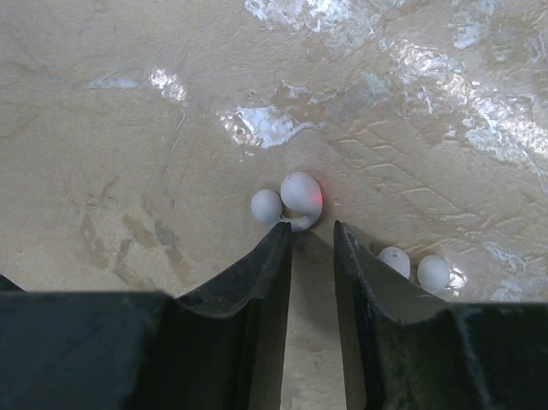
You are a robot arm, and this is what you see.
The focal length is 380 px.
- How far left/right must the TCP travel to sit in line with the white earbud at pixel (300, 189)?
- Left: 0.4 cm.
- Given the gripper's current pointing direction, how far ahead of the fingertips is the white earbud at pixel (300, 189)?
- 1.0 cm.
